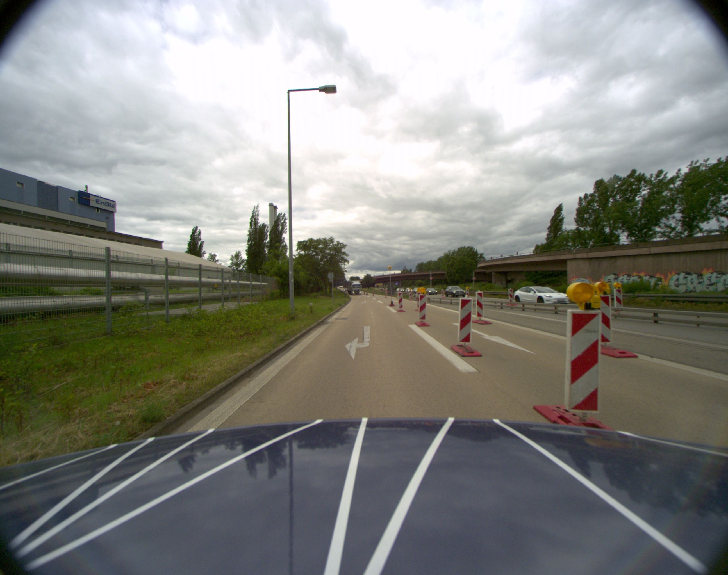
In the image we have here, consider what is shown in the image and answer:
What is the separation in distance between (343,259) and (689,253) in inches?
1542

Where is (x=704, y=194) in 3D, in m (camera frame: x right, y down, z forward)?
(41.21, -11.67, 31.08)

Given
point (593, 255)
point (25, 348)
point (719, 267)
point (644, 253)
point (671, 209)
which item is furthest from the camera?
point (671, 209)

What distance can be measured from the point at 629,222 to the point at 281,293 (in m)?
54.3

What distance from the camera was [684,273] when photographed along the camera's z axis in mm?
22995

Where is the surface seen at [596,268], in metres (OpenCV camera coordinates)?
(28.76, -2.74, 31.77)

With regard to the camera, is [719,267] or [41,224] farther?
[41,224]

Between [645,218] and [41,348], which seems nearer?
[41,348]

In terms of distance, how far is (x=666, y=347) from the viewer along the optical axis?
6.61m

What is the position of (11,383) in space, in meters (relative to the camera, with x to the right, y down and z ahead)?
(-5.19, 1.36, 3.75)

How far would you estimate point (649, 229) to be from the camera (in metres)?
42.8

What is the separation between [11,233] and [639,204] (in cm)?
7844

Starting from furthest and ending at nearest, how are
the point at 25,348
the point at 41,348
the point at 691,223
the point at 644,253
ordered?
the point at 691,223 > the point at 644,253 > the point at 41,348 > the point at 25,348

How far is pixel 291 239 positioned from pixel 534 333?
417 inches

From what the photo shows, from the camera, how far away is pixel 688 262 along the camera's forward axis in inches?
893

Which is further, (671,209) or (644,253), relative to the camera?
(671,209)

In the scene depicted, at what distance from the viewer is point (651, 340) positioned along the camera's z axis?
23.9 ft

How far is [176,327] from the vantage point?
9.62 meters

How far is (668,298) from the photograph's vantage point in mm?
13838

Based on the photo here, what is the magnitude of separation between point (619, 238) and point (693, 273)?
4109 cm

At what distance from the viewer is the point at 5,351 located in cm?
516

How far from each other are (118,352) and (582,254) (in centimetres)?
4421

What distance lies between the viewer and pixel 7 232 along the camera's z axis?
79.4 ft
